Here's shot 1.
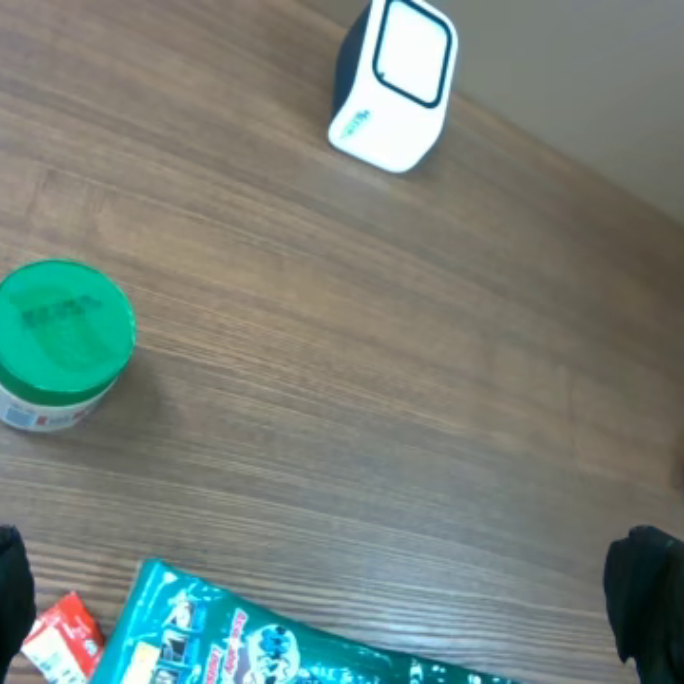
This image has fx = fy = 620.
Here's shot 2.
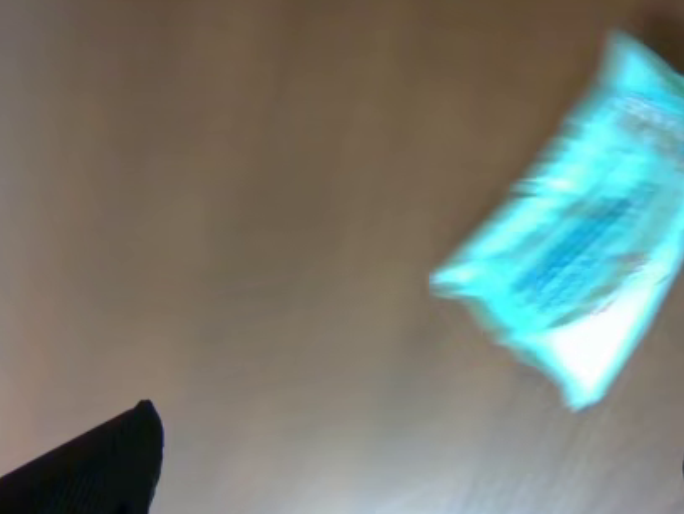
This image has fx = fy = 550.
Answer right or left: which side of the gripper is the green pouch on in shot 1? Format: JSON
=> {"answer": "left"}
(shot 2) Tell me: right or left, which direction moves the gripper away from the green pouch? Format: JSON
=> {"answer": "left"}
